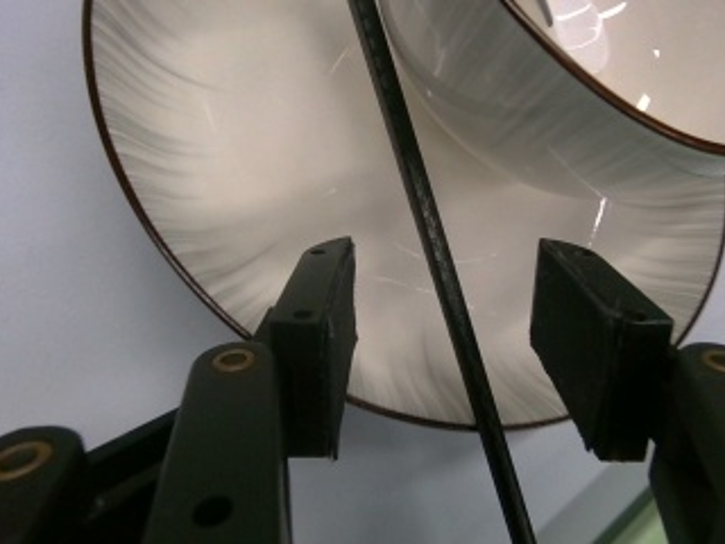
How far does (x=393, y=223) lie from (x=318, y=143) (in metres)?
0.030

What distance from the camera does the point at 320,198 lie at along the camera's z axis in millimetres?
133

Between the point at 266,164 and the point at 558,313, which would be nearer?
the point at 558,313

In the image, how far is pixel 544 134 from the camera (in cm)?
9.4

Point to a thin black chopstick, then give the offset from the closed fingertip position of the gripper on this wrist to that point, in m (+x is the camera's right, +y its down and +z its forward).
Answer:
(431, 243), offset (-0.004, -0.007, -0.017)

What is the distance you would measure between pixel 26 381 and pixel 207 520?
0.287ft

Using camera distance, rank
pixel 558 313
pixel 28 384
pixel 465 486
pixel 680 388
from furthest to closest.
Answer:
1. pixel 465 486
2. pixel 28 384
3. pixel 558 313
4. pixel 680 388

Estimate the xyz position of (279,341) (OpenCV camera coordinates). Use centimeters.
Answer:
(-1.2, 1.0, 7.2)

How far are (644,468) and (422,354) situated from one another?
8.8 centimetres

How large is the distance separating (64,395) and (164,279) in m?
0.033

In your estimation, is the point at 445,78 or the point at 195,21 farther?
the point at 195,21

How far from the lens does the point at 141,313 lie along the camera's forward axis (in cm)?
12.2

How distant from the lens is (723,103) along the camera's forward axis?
123 mm

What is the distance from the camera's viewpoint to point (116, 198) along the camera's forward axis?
0.418 ft

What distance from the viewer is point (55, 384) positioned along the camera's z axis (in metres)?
0.114

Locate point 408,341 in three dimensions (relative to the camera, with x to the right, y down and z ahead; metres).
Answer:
(0.012, 0.018, 0.128)

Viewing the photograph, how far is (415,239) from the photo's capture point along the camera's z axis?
139 millimetres

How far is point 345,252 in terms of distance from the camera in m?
0.093
